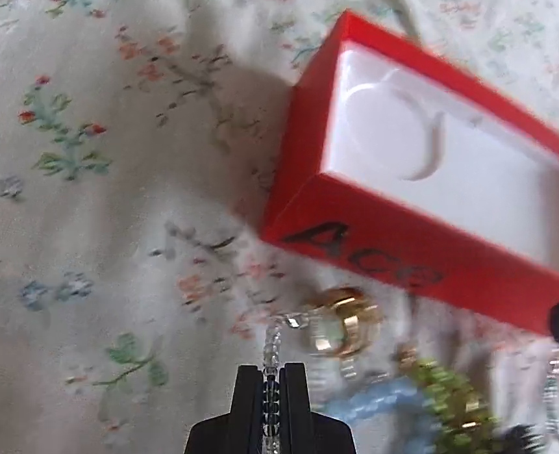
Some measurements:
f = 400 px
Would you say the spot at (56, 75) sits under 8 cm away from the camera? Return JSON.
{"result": false}
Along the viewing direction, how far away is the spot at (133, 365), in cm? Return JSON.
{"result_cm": 15.2}
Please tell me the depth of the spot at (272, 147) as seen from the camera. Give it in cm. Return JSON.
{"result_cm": 21.6}
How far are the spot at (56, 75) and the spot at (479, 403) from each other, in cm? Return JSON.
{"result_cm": 24.2}
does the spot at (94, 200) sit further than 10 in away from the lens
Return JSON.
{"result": false}
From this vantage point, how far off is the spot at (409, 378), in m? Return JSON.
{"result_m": 0.201}
